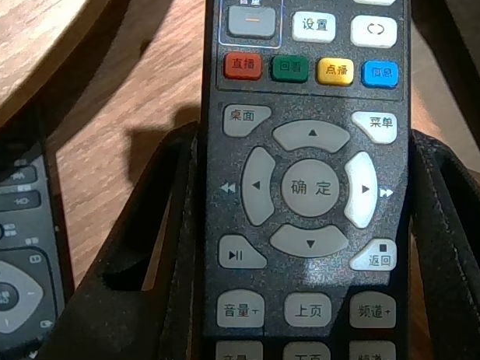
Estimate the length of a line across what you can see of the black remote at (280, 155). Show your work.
Physical size ≈ 3.7 cm
Endpoints: (202, 155), (407, 156)
Size in the image = √((407 - 202)² + (156 - 155)²) = 205 px
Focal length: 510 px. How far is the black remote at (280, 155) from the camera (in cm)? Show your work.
Distance from the camera = focal length · physical size / size in the image = 510 · 3.7 / 205 = 9.2 cm
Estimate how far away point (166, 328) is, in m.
0.061
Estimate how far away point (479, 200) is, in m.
0.081
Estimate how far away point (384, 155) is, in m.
0.092
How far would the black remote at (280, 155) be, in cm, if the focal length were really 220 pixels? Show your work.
Distance from the camera = focal length · physical size / size in the image = 220 · 3.7 / 205 = 4.0 cm
